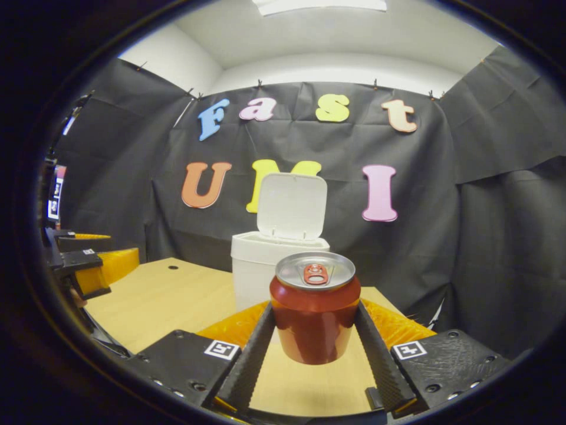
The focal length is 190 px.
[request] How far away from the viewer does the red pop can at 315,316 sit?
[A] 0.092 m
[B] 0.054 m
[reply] A
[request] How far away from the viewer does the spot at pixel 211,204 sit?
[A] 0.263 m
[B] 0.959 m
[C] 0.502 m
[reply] B
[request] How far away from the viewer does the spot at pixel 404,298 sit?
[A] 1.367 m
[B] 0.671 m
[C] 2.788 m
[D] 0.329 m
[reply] B
